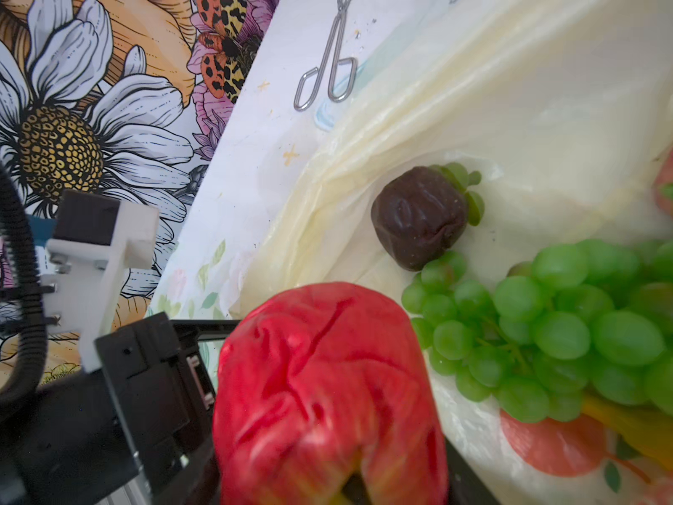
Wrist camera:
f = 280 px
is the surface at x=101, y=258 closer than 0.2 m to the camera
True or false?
True
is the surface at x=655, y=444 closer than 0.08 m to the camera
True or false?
False
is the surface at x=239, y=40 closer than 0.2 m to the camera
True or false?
False
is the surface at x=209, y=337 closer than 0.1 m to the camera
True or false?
False
